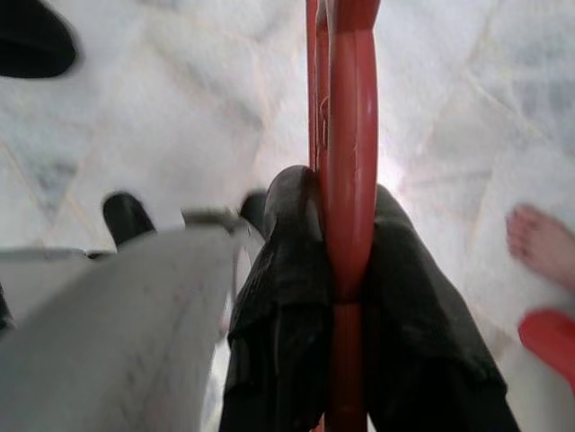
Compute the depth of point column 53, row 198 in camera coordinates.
That's 64.5 centimeters.
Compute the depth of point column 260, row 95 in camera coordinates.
That's 61.3 centimeters.
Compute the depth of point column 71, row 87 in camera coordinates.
That's 62.5 centimeters.
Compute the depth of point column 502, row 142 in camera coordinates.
That's 61.4 centimeters.
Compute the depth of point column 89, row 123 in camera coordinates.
That's 62.9 centimeters.
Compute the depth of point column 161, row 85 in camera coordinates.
That's 61.8 centimeters.
